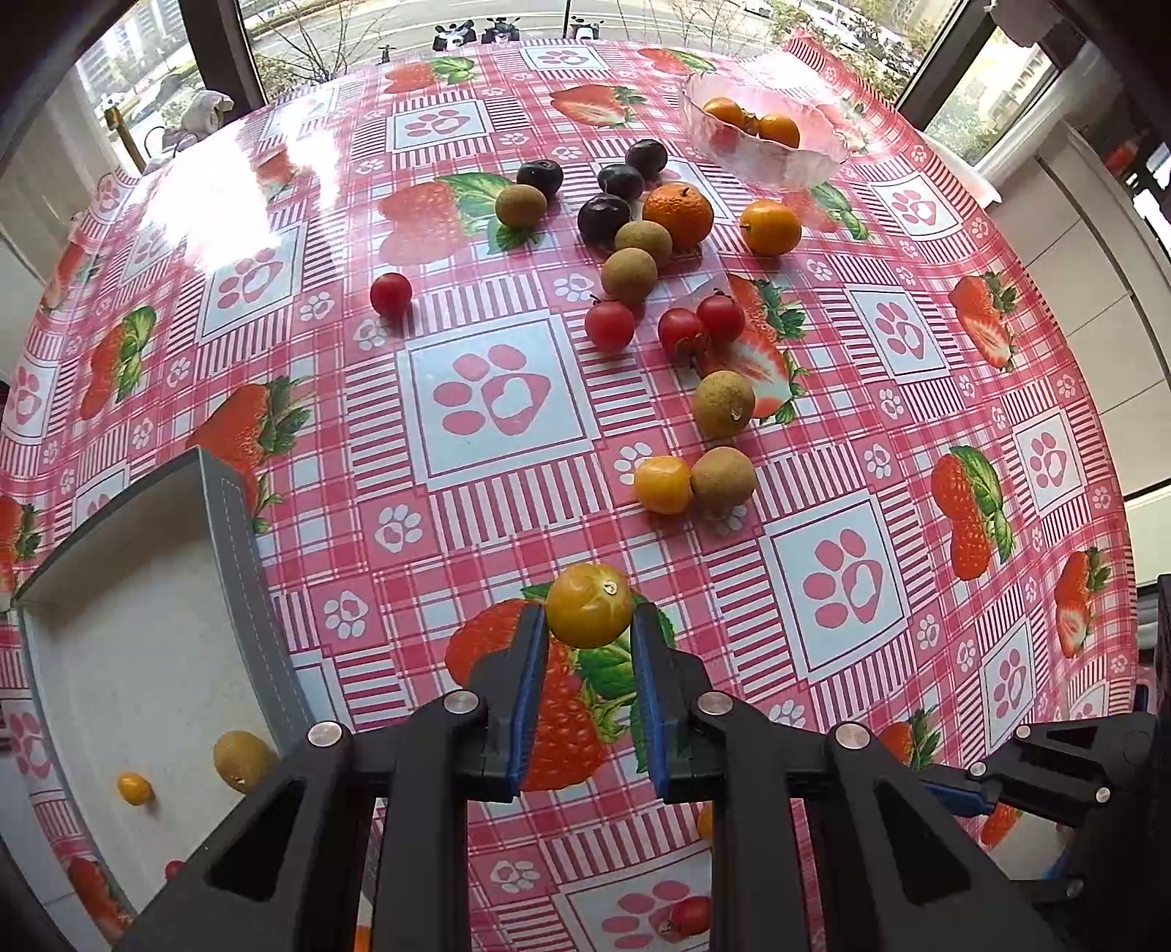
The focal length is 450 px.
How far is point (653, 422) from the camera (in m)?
0.188
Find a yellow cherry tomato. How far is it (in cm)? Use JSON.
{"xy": [590, 605], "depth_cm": 11.2}
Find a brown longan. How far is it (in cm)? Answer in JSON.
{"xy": [723, 478], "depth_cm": 16.3}
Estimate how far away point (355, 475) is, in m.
0.167
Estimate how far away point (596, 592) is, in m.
0.114
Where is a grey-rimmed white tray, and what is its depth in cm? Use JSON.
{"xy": [227, 557], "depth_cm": 12.7}
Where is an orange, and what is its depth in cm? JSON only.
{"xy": [678, 213], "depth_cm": 19.0}
